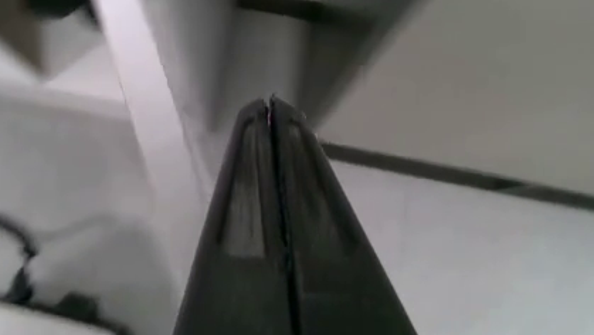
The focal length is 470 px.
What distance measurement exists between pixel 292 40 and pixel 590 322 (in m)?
0.87

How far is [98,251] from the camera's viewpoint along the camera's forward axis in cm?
93.3

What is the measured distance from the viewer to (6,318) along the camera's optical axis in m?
0.71

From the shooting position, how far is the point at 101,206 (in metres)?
0.94

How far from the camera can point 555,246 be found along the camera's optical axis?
1.07 meters

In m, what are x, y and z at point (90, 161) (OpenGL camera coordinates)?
(-0.438, 0.013, -0.929)

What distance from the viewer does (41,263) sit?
3.005ft

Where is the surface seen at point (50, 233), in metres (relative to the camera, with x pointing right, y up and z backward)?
(-0.518, -0.140, -0.919)

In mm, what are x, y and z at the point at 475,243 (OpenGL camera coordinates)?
(368, -157, -1038)

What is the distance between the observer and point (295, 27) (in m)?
1.05

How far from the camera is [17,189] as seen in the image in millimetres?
908

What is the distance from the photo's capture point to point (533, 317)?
1.05 meters

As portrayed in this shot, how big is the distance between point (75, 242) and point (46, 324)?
234 millimetres

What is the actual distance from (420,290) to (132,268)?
0.59m

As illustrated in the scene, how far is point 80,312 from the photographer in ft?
2.69

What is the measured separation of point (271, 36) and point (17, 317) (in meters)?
0.75

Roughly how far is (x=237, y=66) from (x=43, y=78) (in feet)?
1.38

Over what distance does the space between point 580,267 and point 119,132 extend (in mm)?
1024
